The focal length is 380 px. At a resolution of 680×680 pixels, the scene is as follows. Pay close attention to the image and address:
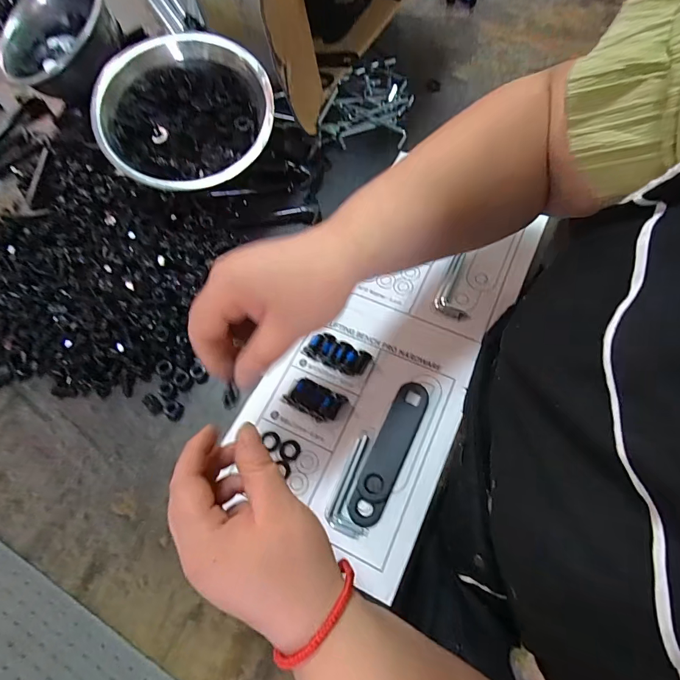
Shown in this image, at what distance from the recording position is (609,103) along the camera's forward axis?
0.734 feet

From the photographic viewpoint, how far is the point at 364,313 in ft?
1.326

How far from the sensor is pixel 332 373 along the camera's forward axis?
1.247 feet

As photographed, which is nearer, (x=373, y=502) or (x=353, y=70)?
(x=373, y=502)

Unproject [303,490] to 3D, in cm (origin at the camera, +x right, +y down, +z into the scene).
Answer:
(-3.3, 13.3, 33.9)

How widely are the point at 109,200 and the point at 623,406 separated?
0.531 m

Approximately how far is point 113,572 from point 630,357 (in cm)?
40.4

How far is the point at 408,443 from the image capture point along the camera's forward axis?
350 mm

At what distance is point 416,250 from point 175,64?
0.382 m

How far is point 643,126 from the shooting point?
0.210 m

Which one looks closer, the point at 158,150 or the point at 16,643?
the point at 16,643

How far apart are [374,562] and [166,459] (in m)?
0.208

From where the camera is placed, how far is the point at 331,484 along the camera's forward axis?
13.40 inches

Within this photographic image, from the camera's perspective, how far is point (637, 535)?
161 millimetres

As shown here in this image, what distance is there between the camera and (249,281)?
0.223m

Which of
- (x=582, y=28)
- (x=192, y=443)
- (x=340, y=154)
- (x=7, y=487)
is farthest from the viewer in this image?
(x=582, y=28)

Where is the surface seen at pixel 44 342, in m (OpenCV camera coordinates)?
(-0.295, 0.003, 0.384)

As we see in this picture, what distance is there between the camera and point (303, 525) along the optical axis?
221mm

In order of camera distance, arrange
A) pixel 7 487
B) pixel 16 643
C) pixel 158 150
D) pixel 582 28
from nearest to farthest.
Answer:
pixel 16 643 < pixel 7 487 < pixel 158 150 < pixel 582 28

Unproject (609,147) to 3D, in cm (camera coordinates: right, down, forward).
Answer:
(15.9, -11.4, 22.6)

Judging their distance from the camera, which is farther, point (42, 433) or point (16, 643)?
point (42, 433)

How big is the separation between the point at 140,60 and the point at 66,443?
1.366 feet

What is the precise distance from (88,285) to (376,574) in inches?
15.18
